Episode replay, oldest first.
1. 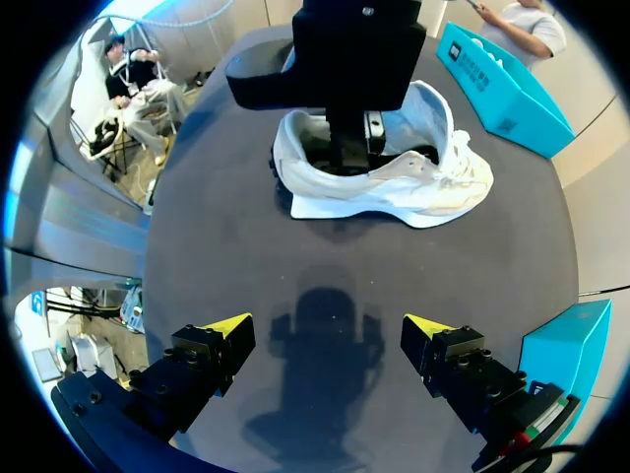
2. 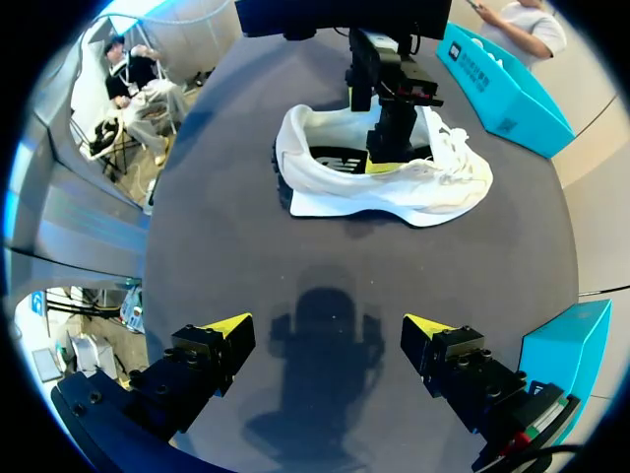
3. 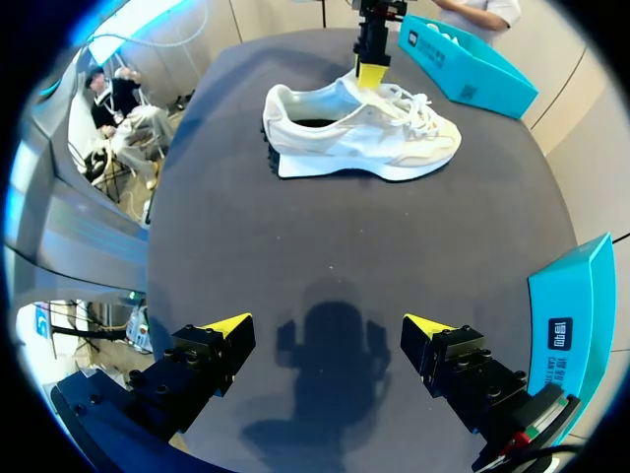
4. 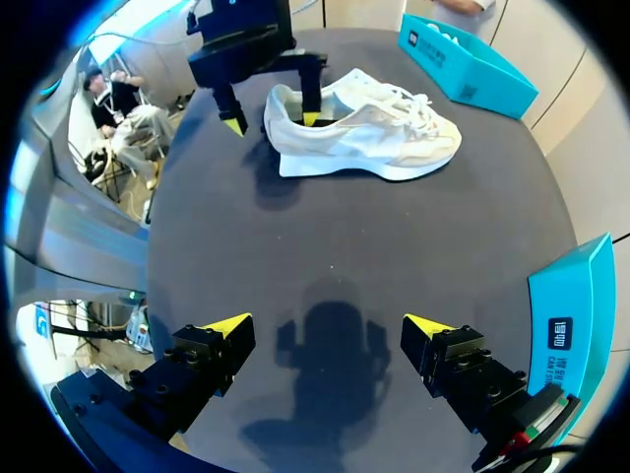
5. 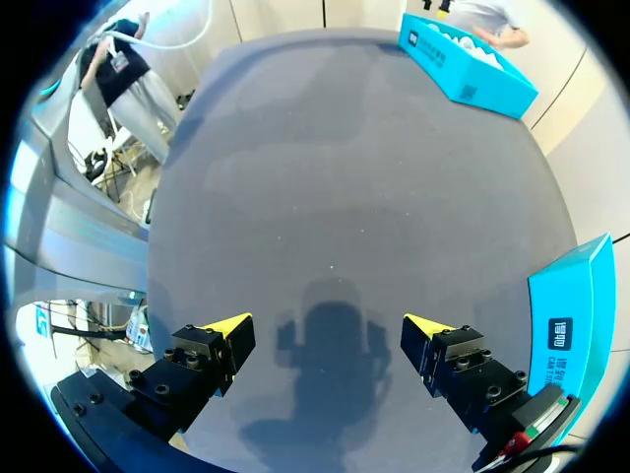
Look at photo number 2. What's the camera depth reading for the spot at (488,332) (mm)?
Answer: Around 216 millimeters.
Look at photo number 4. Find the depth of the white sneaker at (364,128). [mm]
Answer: Around 199 millimeters.
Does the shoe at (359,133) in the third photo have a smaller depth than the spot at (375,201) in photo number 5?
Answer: Yes.
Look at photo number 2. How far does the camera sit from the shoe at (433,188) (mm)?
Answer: Around 195 millimeters.
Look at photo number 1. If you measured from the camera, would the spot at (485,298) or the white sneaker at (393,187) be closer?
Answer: The white sneaker at (393,187).
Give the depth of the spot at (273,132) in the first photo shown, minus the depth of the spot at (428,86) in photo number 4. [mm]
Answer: -64 millimeters.
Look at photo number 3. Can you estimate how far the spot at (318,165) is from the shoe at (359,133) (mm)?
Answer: Around 77 millimeters.
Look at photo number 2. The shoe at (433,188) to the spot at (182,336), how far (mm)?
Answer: Around 236 millimeters.
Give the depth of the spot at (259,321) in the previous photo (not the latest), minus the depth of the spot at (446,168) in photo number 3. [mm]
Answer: -52 millimeters.
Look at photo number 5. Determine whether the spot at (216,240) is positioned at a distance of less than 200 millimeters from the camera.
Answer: No.
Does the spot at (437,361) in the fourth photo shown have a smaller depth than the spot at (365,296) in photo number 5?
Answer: Yes.
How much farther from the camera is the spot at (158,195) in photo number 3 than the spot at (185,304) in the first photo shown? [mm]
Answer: 58 millimeters.
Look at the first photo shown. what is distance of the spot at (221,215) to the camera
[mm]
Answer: Around 256 millimeters.
